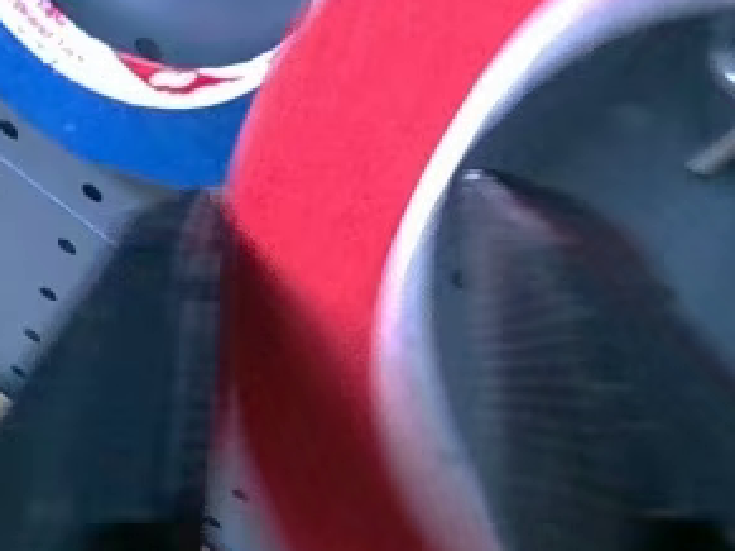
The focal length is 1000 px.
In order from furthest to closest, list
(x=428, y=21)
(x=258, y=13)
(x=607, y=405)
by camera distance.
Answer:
1. (x=258, y=13)
2. (x=428, y=21)
3. (x=607, y=405)

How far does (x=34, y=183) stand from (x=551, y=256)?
0.541ft

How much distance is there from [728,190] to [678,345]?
0.221 feet

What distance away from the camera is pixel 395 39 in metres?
0.091

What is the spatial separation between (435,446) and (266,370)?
0.059 feet

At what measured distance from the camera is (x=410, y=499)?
0.329 feet

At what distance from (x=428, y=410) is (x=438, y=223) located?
18 mm

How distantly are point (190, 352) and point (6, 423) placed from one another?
1.4cm

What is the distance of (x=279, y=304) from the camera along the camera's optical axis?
0.096 meters

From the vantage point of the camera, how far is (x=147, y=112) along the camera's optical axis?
0.173 meters

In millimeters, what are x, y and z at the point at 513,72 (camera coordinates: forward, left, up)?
(92, -13, 19)

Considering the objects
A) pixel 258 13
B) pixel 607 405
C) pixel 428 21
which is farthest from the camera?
pixel 258 13

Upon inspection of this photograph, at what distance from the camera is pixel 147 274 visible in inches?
3.12

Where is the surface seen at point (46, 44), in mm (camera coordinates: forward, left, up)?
(175, 59, 42)

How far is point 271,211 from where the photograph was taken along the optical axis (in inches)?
3.73

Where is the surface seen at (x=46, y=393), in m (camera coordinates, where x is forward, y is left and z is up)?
(0.070, 0.023, -0.008)

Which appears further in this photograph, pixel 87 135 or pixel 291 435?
pixel 87 135

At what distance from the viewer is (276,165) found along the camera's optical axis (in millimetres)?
94

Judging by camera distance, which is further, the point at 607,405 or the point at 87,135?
the point at 87,135

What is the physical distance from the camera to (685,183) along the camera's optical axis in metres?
0.136

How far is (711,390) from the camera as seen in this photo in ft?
0.233
